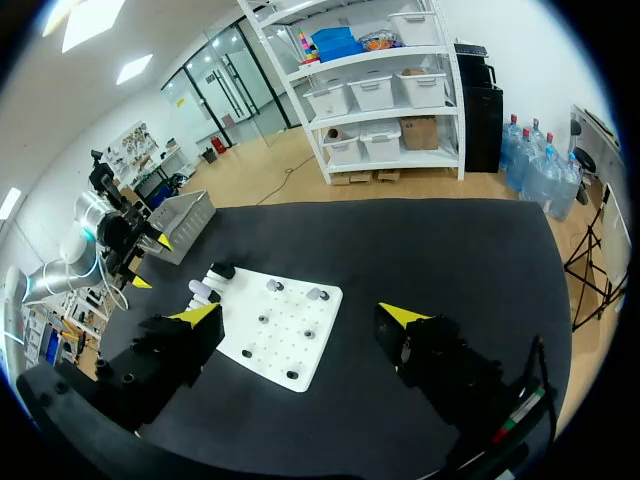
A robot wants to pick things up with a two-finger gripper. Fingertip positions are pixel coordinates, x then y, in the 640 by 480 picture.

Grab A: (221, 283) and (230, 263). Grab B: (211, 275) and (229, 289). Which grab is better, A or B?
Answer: A

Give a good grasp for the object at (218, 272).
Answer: [[218, 287], [232, 259]]

